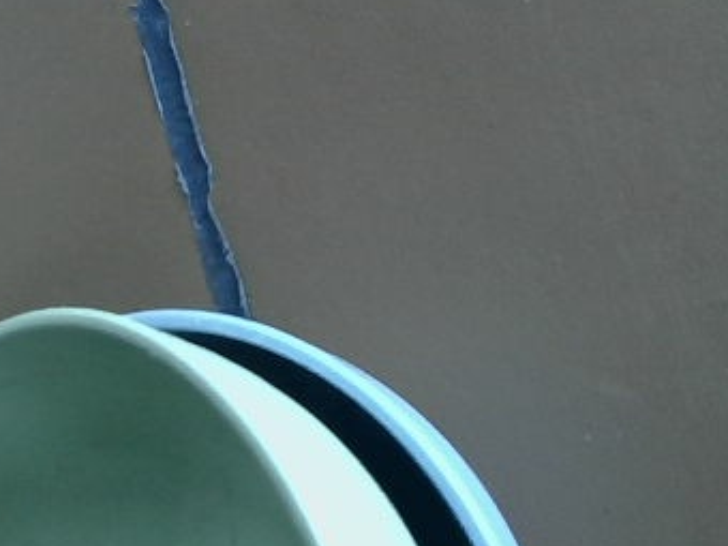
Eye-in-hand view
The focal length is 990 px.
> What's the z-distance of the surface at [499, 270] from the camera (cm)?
21.9 cm.
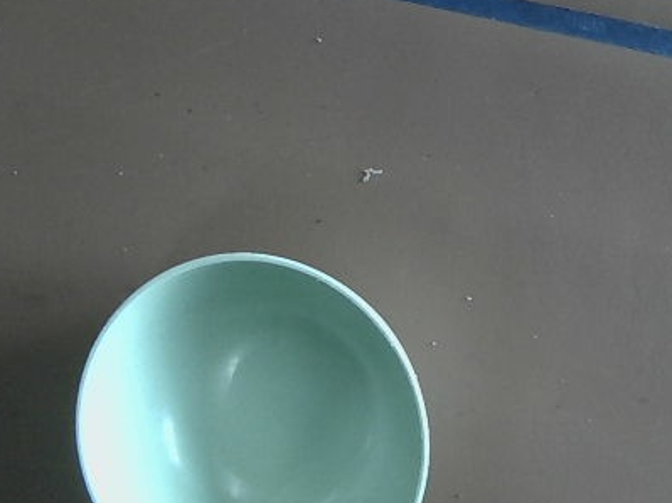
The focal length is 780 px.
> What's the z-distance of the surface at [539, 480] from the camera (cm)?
31.3 cm.
